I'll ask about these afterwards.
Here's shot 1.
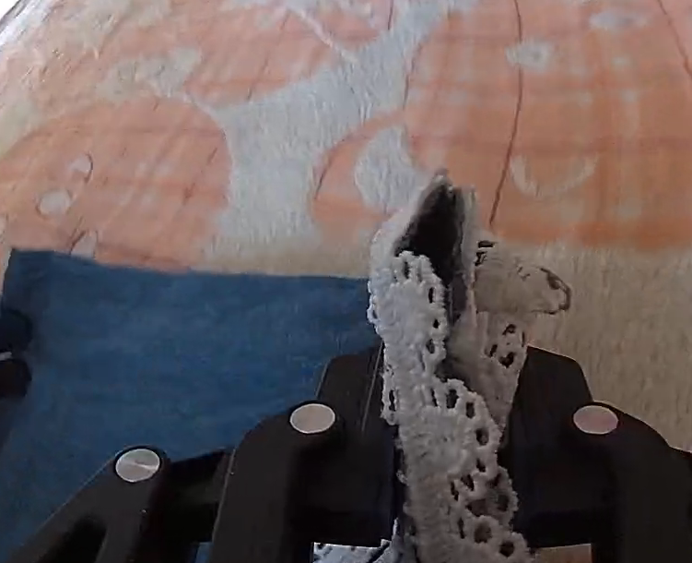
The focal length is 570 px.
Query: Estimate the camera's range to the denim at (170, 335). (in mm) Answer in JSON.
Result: {"estimate_mm": 199}
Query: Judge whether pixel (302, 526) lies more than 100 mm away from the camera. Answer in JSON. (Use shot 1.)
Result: {"estimate": false}
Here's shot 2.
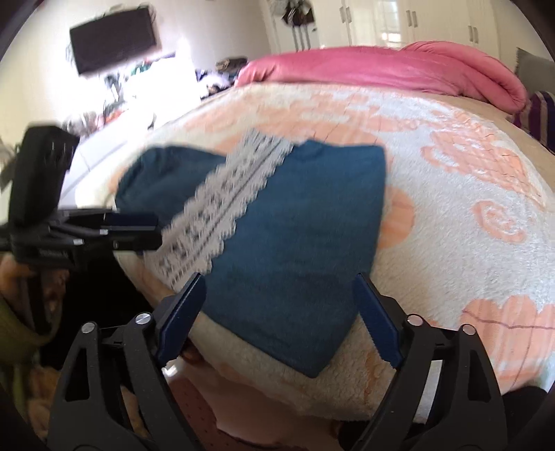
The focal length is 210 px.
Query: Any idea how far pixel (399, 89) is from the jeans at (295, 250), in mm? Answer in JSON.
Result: {"estimate_mm": 827}
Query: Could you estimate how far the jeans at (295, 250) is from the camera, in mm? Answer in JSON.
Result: {"estimate_mm": 158}
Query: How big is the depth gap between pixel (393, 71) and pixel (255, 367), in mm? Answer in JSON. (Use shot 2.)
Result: {"estimate_mm": 475}
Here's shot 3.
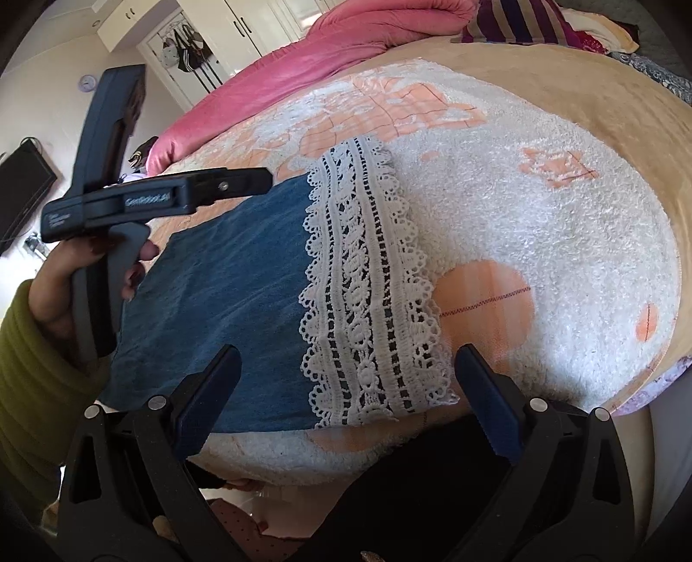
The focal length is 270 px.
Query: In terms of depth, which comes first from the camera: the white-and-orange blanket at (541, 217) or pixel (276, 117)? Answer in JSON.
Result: {"estimate": "white-and-orange blanket at (541, 217)"}
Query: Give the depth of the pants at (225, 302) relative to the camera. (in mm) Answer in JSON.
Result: {"estimate_mm": 185}
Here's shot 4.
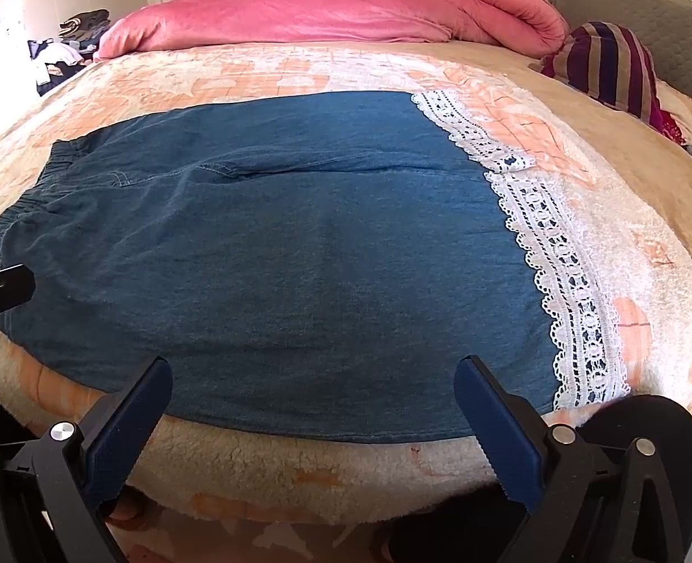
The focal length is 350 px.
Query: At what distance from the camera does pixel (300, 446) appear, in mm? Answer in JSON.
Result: {"estimate_mm": 157}
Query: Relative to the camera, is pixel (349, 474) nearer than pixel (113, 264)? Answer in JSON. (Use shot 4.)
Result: {"estimate": true}
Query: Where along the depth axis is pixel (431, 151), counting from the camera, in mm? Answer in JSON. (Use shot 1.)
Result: {"estimate_mm": 218}
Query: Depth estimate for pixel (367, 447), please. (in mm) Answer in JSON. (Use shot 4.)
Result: {"estimate_mm": 160}
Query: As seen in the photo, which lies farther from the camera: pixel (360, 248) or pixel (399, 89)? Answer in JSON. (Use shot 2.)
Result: {"estimate": "pixel (399, 89)"}
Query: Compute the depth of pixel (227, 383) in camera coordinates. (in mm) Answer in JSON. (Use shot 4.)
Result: {"estimate_mm": 161}
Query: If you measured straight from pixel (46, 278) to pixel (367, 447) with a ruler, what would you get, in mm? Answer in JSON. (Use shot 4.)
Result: {"estimate_mm": 237}
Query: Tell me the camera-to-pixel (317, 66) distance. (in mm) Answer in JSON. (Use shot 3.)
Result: {"estimate_mm": 678}
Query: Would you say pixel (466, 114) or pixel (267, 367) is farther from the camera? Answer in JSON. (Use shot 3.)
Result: {"estimate": "pixel (466, 114)"}
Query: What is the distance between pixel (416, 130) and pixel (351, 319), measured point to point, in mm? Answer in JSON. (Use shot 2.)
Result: {"estimate_mm": 354}
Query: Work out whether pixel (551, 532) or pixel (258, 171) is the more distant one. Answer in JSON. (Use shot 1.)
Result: {"estimate": "pixel (258, 171)"}
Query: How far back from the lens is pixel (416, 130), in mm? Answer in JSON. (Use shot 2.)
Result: {"estimate_mm": 299}
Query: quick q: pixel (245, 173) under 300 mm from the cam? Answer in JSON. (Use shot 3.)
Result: {"estimate": true}
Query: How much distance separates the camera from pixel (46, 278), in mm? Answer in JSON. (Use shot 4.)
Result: {"estimate_mm": 176}
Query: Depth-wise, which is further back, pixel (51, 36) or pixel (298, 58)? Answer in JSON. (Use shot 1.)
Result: {"estimate": "pixel (51, 36)"}
